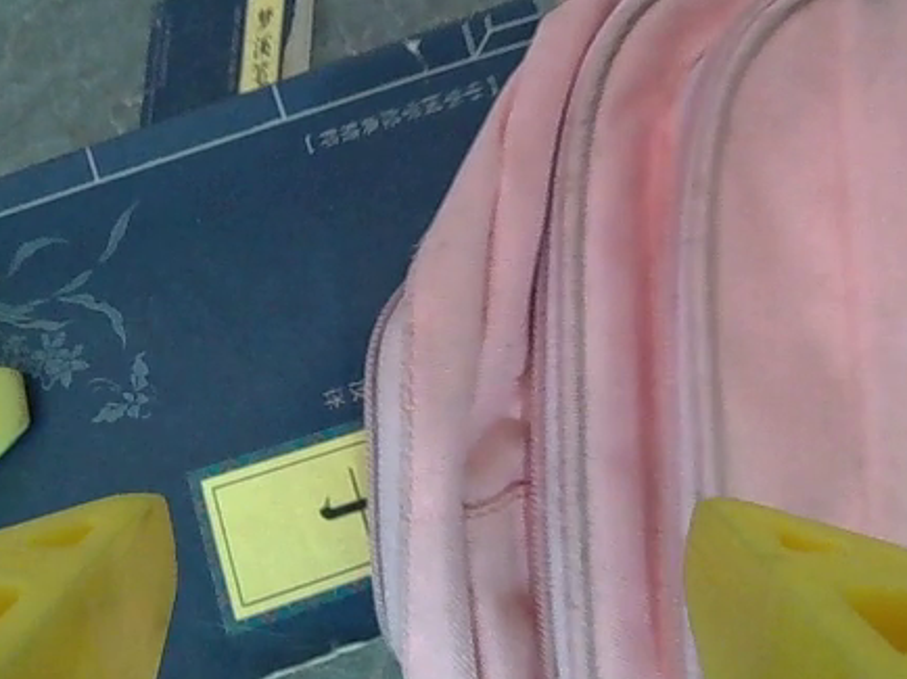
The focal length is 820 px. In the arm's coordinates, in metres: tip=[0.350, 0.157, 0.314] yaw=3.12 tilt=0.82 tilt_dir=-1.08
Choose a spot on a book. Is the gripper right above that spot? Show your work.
Book: at (191, 349)
Going straight down, the gripper lands at: (596, 492)
Error right in the picture ≈ -0.090 m
Error up in the picture ≈ 0.029 m
Picture right, in the arm's axes = (cos(yaw), sin(yaw)) = (cos(3.12), sin(3.12)) = (-1.000, 0.022)
Picture up, in the arm's axes = (-sin(yaw), cos(yaw)) = (-0.022, -1.000)
Move = error right * picture right + error up * picture up = -0.090 * (-1.000, 0.022) + 0.029 * (-0.022, -1.000) = (0.089, -0.031) m
New position = tip + move = (0.350, 0.157) + (0.089, -0.031) = (0.439, 0.126) m
Length of the move = sqrt(0.089^2 + (-0.031)^2) = 0.094 m
Lined up (within 0.02 m)? 0.094 >= 0.02, so no
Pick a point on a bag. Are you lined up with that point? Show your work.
Bag: at (757, 245)
Going straight down, the gripper lands at: (596, 492)
Error right in the picture ≈ 0.031 m
Error up in the picture ≈ 0.047 m
Picture right, in the arm's axes = (cos(yaw), sin(yaw)) = (cos(3.12), sin(3.12)) = (-1.000, 0.022)
Picture up, in the arm's axes = (-sin(yaw), cos(yaw)) = (-0.022, -1.000)
Move = error right * picture right + error up * picture up = 0.031 * (-1.000, 0.022) + 0.047 * (-0.022, -1.000) = (-0.032, -0.046) m
New position = tip + move = (0.350, 0.157) + (-0.032, -0.046) = (0.318, 0.111) m
Length of the move = sqrt((-0.032)^2 + (-0.046)^2) = 0.056 m
Lined up (within 0.02 m)? 0.056 >= 0.02, so no
